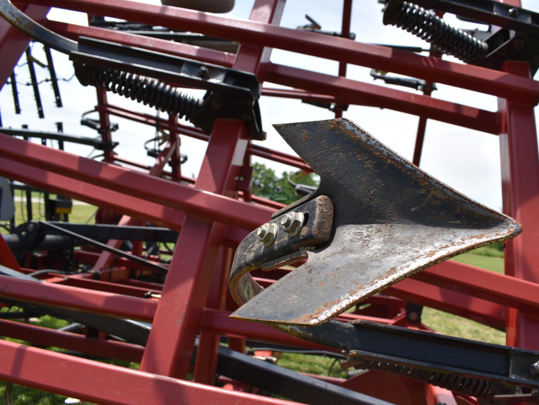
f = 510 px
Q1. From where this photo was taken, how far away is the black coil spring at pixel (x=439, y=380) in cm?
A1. About 86.8 centimetres from the camera.

